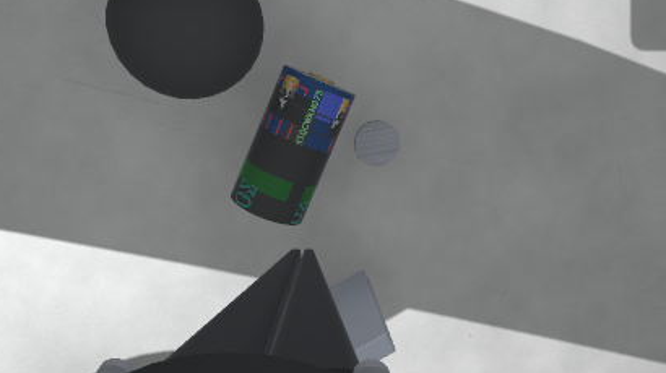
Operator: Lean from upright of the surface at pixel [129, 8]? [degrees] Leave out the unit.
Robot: 55
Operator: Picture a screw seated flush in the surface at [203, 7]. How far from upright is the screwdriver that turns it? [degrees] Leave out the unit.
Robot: 23
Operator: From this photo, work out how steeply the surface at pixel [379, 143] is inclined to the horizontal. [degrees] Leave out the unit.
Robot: 0
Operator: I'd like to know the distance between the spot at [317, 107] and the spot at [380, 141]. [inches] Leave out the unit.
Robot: 1.9
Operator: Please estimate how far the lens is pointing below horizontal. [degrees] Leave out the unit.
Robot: 75
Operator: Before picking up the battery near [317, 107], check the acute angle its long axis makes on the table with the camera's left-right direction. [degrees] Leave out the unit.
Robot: 67
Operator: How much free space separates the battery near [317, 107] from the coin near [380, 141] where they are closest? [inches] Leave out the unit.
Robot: 0.5
